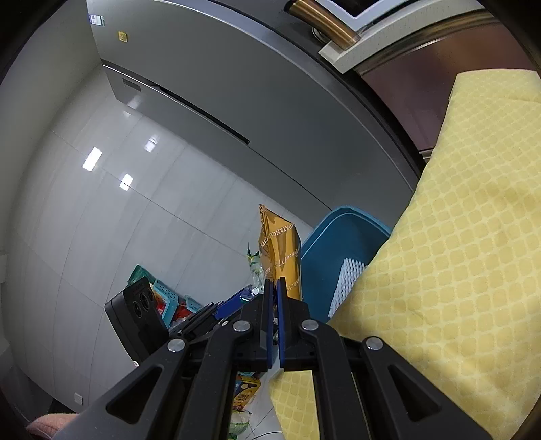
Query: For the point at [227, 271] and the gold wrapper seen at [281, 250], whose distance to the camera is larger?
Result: The point at [227, 271].
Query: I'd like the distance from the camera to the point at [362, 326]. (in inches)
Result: About 5.1 inches.
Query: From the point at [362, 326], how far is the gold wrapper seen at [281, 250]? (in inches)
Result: About 3.2 inches.
